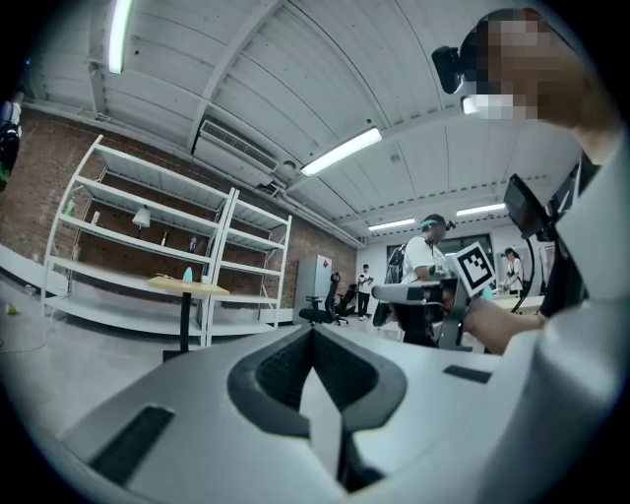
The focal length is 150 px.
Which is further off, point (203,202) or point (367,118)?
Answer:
point (203,202)
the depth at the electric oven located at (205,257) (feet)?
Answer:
The camera can't see the electric oven from here.
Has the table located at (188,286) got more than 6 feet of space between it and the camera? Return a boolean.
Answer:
false
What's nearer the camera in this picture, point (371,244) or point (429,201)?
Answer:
point (429,201)
